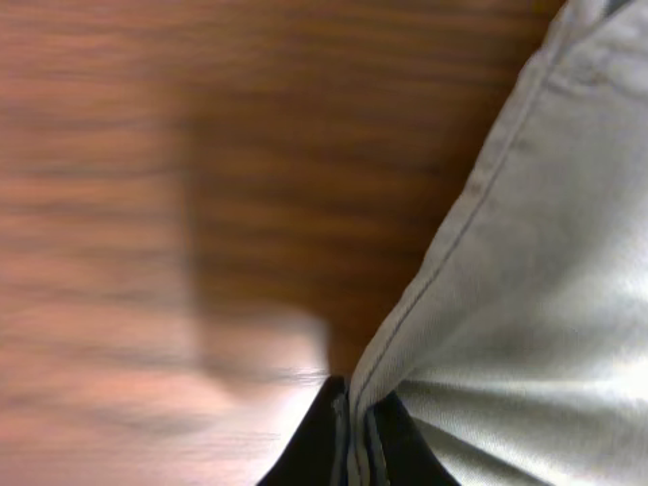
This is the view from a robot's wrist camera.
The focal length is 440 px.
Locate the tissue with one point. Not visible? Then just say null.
null
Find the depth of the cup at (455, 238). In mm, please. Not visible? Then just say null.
null
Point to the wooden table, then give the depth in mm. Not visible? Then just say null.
(126, 162), 111 millimeters
